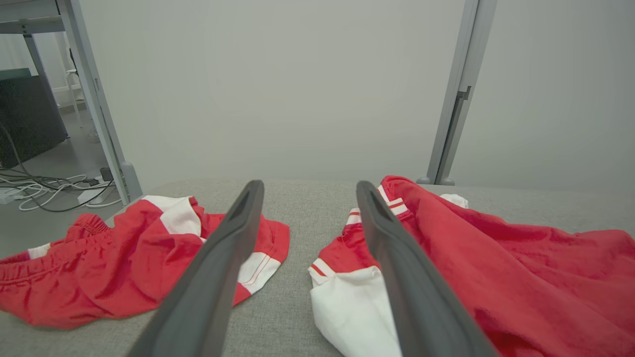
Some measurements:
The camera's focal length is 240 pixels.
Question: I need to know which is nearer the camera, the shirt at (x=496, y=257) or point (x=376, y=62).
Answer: the shirt at (x=496, y=257)

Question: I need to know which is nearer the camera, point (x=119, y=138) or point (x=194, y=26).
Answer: point (x=194, y=26)

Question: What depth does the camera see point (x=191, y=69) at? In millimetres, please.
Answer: 641 mm

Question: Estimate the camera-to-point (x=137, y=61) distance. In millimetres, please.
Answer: 643 mm

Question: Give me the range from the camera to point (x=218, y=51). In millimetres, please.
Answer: 619 mm

